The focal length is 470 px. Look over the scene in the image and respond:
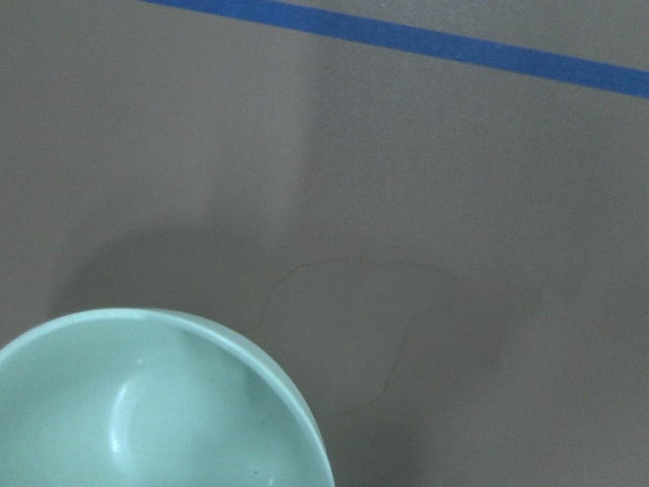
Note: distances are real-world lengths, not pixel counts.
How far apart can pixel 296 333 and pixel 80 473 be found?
0.105 meters

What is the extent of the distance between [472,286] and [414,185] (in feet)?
0.159

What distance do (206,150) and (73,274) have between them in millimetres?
81

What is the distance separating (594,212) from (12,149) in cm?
25.0

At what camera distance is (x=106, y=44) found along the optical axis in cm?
20.1

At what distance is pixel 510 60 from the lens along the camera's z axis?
18.9 cm

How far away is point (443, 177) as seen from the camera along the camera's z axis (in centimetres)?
19.3

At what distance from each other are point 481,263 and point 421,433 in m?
0.077

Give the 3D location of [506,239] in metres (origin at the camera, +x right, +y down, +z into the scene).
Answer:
(0.075, -0.001, 0.192)

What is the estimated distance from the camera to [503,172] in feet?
0.627

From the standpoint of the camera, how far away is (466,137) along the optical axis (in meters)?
0.191

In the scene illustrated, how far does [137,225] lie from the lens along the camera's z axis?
20.4cm

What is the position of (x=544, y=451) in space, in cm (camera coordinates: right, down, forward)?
(9.2, 8.8, 19.6)

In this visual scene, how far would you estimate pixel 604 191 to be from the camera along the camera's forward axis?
189 mm

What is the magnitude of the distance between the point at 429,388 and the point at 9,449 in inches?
6.42

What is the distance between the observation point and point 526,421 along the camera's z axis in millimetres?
196

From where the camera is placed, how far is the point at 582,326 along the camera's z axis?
0.630 ft

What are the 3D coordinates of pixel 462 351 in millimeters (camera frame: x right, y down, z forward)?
(58, 46, 196)
